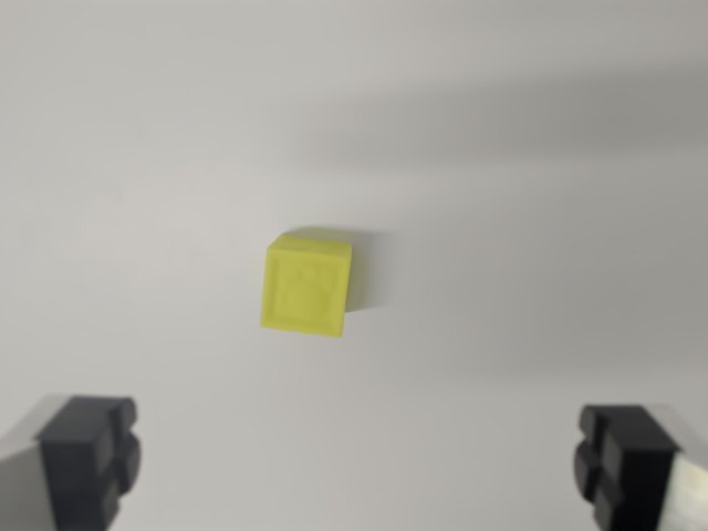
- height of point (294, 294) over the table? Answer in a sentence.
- It's 4.5 centimeters up.
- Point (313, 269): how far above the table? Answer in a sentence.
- It's 4.5 centimeters up.
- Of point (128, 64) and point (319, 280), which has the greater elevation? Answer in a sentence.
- It's point (319, 280).
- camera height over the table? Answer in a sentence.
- The camera is at 39.6 centimeters.
